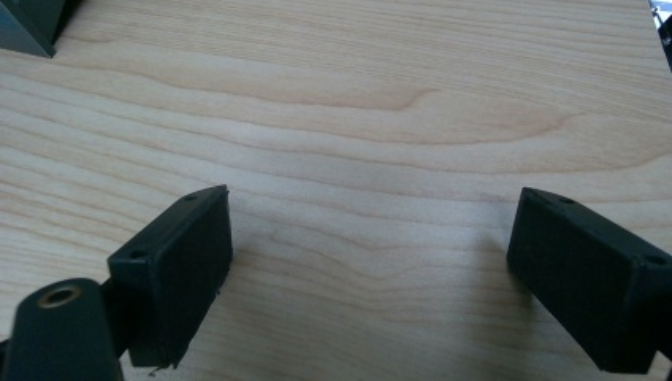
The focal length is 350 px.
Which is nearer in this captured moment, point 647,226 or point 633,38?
point 647,226

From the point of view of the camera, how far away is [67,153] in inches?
4.72

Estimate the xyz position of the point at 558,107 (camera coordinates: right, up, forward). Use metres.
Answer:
(0.083, 0.031, 0.128)

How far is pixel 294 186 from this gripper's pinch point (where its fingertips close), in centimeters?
2.4

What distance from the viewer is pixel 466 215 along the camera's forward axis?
0.108m

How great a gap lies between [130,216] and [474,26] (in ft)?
0.505

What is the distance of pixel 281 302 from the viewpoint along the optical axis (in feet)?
0.315

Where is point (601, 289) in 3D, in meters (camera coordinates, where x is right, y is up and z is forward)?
(0.049, -0.018, 0.063)

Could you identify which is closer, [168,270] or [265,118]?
[168,270]

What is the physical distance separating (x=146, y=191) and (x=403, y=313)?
0.293ft

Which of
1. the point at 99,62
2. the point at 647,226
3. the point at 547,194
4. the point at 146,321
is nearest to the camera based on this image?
the point at 146,321

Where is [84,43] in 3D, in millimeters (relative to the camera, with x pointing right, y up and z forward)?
(-107, 63, 146)

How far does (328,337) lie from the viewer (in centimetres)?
9.2

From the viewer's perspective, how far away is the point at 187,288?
0.069m

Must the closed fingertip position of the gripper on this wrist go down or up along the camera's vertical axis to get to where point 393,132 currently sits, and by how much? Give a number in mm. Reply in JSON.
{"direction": "up", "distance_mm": 27}

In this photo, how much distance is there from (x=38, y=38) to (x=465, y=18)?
0.579ft

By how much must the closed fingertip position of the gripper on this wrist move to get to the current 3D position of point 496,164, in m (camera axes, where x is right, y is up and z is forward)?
(0.046, 0.015, 0.004)

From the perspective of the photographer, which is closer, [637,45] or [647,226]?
[647,226]

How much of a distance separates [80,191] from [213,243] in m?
0.066

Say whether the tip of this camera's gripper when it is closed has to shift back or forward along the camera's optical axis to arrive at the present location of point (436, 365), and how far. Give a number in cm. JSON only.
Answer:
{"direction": "back", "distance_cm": 2.4}

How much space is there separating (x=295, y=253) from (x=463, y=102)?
0.274 feet

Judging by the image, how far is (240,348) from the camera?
91 mm

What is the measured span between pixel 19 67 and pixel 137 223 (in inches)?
3.75

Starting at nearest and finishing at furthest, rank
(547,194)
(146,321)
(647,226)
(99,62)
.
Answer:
(146,321) < (547,194) < (647,226) < (99,62)

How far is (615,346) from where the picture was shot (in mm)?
60

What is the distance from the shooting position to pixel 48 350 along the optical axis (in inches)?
1.79

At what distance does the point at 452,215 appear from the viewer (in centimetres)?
10.8
